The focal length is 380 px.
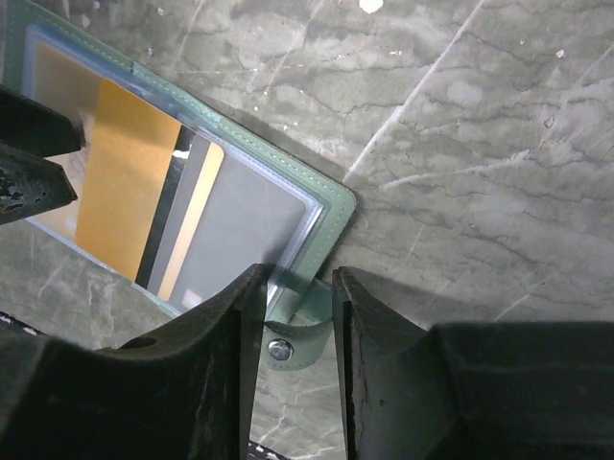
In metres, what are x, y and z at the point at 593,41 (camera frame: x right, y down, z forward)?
(0.074, -0.049, 0.099)

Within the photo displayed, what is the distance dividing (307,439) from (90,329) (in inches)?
5.64

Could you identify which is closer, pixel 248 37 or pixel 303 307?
pixel 248 37

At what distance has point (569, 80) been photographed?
0.340ft

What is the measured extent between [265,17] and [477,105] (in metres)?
0.074

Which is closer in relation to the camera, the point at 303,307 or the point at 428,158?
the point at 428,158

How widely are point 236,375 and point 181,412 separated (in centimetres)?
4.0

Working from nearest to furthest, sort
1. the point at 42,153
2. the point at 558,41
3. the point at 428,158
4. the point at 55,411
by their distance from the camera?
the point at 55,411, the point at 558,41, the point at 428,158, the point at 42,153

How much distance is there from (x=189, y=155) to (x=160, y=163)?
1.4 centimetres

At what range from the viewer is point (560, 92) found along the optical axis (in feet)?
0.346

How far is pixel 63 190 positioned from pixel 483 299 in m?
0.164

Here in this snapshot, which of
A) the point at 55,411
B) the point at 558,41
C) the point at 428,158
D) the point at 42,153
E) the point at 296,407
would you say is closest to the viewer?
the point at 55,411

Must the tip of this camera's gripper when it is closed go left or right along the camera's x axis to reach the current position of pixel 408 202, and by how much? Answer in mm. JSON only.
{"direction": "right", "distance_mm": 36}

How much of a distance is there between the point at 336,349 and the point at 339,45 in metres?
0.113

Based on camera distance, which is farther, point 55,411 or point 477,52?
point 477,52

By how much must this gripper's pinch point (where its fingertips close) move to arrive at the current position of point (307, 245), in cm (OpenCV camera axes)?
(0.1, -1.0, -0.6)

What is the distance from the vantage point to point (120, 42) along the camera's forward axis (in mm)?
144

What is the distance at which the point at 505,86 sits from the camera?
10.9 centimetres

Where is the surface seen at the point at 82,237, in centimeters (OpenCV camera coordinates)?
(-11.1, 0.5, 17.9)

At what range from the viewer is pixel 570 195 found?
11.5 cm

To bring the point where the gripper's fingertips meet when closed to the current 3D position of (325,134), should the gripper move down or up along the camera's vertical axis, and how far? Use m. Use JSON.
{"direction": "up", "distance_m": 0.049}

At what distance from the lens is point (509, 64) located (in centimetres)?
10.7

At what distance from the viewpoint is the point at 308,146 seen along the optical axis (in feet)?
0.446

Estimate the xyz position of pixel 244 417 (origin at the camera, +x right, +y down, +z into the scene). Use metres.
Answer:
(-0.020, 0.054, 0.107)

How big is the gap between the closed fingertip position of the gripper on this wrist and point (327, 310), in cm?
2.0

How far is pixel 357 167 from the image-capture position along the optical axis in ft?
0.436

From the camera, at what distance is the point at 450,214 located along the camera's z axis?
0.129 m
